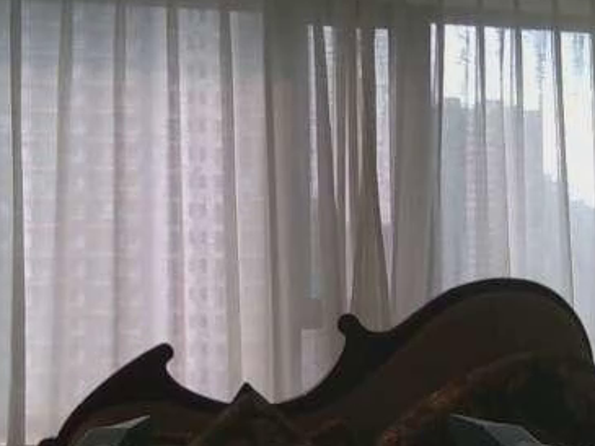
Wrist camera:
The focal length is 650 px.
**Question:** Determine whether the spot at pixel (26, 121) is located at a distance greater than 4 feet from the camera.
**Answer:** Yes.

**Question:** Is the spot at pixel (25, 82) further back in the scene than the spot at pixel (543, 49)?
**Answer:** No.

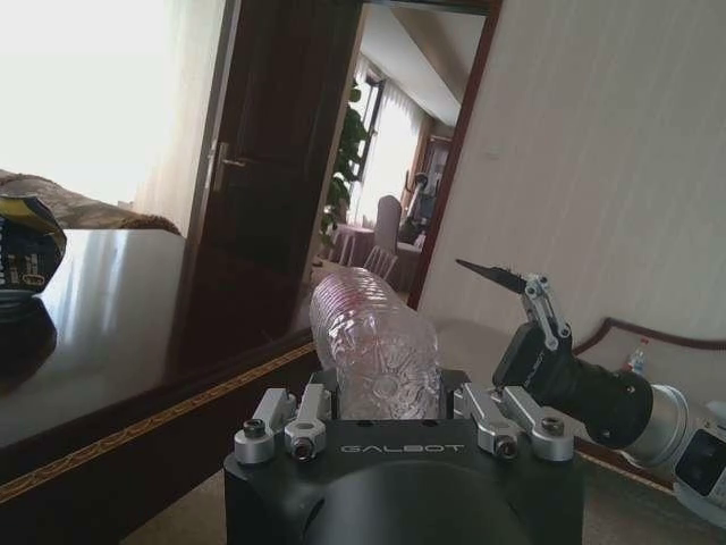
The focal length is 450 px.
**Question:** Determine whether the spot at pixel (135, 388) is located at a distance greater than 0.5 feet from the camera.
**Answer:** Yes.

**Question:** Is the spot at pixel (224, 433) further back in the scene than the spot at pixel (425, 285)?
**Answer:** No.

